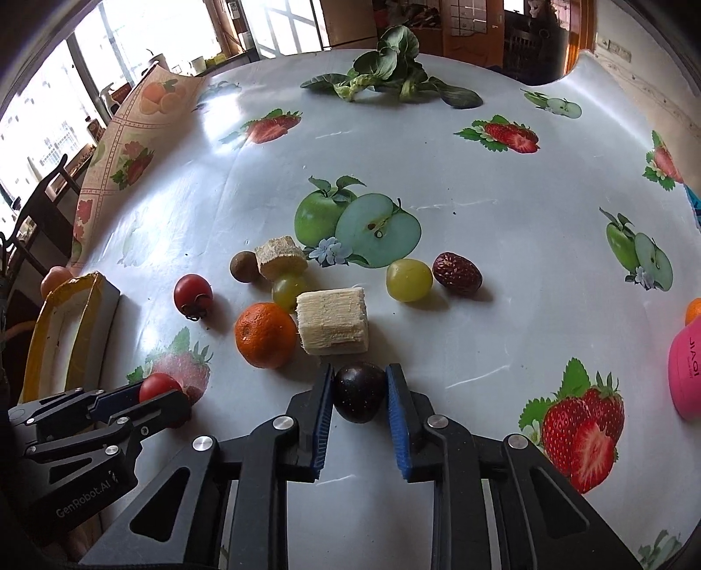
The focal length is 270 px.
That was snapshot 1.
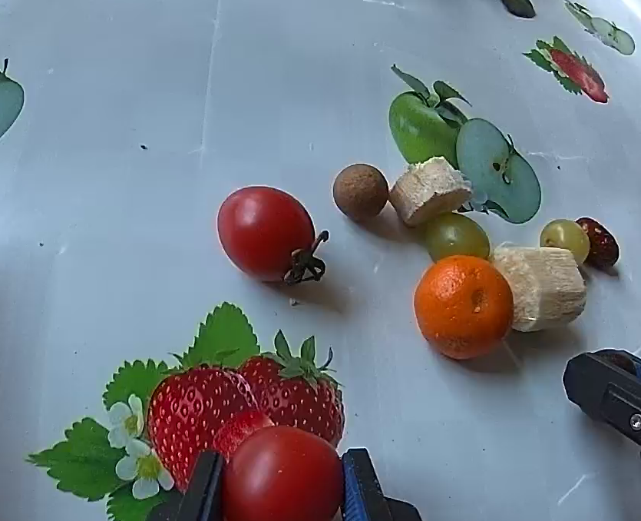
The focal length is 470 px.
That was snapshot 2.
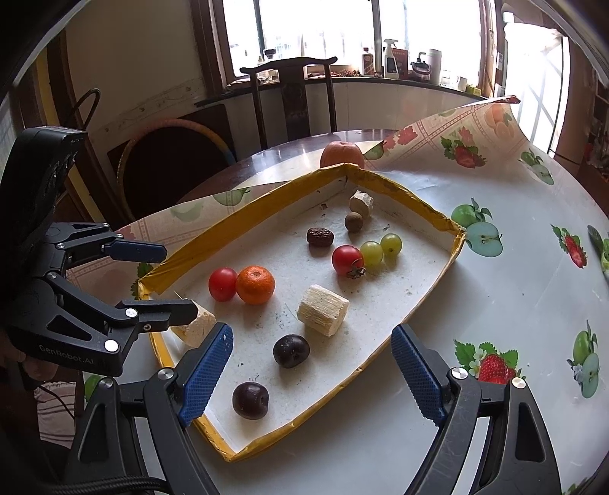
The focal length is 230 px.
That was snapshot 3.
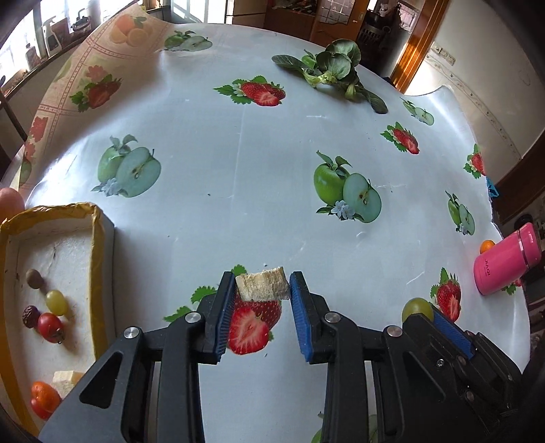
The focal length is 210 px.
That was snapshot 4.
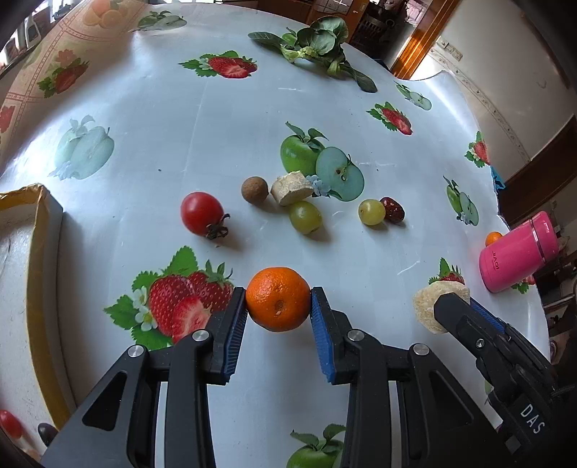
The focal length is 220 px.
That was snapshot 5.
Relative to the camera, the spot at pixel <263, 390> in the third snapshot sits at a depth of 15 cm.
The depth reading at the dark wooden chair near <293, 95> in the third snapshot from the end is 92 cm.
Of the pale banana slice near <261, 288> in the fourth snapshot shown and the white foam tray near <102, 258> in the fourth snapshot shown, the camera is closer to the pale banana slice.
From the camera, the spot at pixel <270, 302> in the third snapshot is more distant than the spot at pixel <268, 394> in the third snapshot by 6 cm.
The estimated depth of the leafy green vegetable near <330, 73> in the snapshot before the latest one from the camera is 26 cm.
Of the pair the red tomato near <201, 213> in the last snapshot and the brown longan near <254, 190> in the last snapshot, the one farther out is the brown longan.
